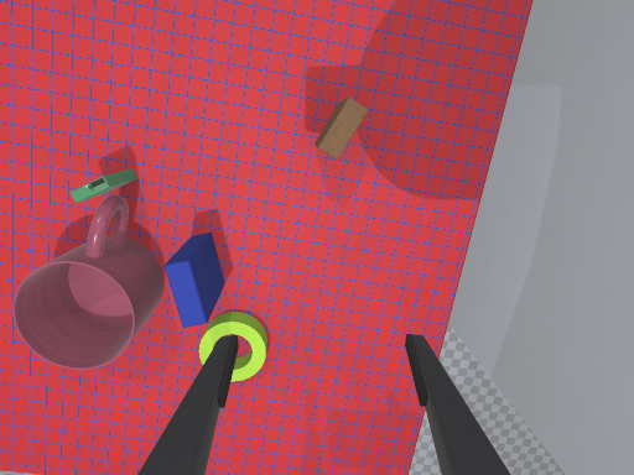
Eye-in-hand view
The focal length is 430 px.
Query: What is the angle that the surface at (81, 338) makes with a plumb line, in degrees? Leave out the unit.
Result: 1
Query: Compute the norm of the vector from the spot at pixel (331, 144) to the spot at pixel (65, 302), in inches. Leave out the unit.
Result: 9.5
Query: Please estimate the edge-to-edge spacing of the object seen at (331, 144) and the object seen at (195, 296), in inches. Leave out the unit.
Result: 4.2
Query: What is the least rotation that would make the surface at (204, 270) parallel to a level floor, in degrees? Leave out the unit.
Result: 90
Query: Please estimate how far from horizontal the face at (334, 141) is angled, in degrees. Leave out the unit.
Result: 0
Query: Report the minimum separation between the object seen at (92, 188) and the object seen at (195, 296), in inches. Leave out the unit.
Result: 2.3
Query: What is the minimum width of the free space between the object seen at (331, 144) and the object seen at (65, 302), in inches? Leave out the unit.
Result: 5.4
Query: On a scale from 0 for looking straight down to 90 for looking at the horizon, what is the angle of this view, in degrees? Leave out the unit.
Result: 15
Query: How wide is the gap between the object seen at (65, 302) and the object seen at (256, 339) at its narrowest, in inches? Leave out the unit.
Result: 1.7
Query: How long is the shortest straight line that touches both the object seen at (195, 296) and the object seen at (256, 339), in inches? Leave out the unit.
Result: 1.0
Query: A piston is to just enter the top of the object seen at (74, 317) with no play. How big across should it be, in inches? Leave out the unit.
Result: 2.9
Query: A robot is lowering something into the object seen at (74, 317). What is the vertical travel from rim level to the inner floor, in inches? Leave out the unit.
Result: 2.6
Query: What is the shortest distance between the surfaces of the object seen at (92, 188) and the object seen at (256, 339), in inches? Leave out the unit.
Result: 5.0
